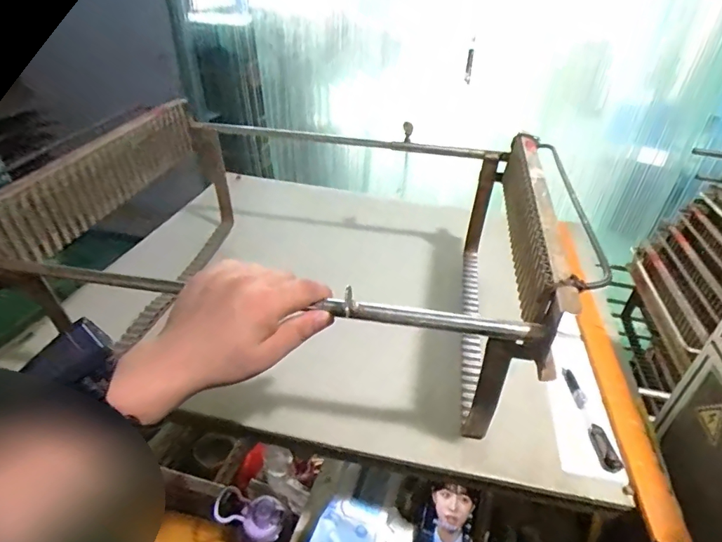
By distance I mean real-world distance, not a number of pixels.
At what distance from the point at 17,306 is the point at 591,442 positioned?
0.64 m

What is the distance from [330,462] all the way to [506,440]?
32.7cm

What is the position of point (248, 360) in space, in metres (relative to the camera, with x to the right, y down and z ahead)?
(-0.088, 0.070, 0.342)

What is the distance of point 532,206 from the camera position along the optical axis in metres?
0.44

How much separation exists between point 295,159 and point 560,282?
135.1 cm

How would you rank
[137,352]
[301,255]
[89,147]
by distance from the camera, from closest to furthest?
1. [137,352]
2. [89,147]
3. [301,255]

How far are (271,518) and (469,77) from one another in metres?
1.25

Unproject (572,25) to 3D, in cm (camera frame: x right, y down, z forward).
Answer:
(63.5, -73.3, 125.1)

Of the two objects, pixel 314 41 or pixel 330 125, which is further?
pixel 330 125

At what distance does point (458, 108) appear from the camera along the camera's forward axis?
52.84 inches

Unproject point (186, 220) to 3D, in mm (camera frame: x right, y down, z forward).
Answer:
(-323, -95, 815)

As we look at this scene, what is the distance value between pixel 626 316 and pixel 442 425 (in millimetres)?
739

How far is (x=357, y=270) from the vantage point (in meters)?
0.75

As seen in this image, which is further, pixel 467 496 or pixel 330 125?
pixel 330 125

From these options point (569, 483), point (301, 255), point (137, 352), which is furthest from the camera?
point (301, 255)

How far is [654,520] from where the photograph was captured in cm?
38.6

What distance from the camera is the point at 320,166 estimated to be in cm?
147.3

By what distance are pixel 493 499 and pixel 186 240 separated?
0.71 metres

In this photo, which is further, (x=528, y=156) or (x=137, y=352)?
(x=528, y=156)

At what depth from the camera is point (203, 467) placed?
0.92 m

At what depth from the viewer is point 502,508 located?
23.86 inches

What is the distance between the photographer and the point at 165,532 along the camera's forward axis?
806 millimetres

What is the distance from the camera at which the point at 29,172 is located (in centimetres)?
44.5
